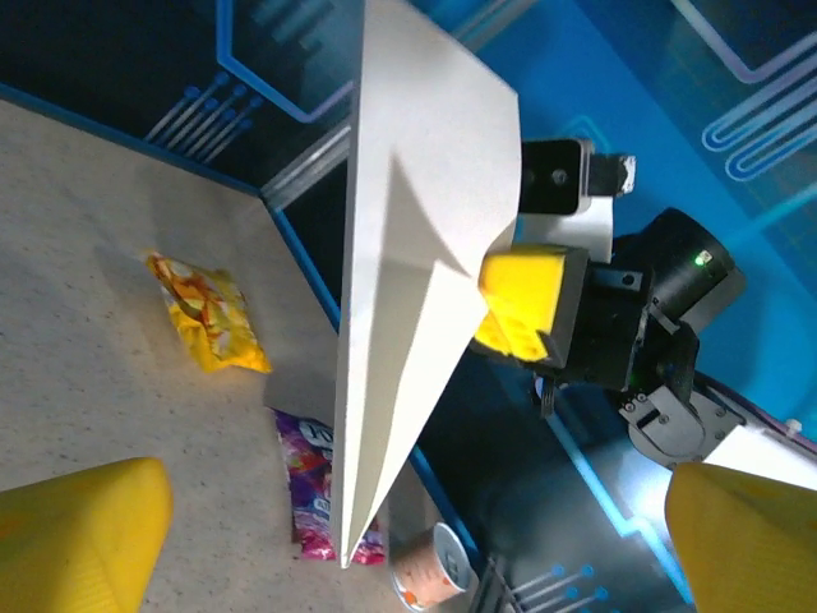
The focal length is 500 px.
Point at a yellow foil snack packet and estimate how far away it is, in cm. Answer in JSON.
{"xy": [206, 312], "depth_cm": 47.0}
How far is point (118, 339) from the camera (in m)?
0.42
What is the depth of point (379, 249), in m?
0.15
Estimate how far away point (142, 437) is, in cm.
38.8
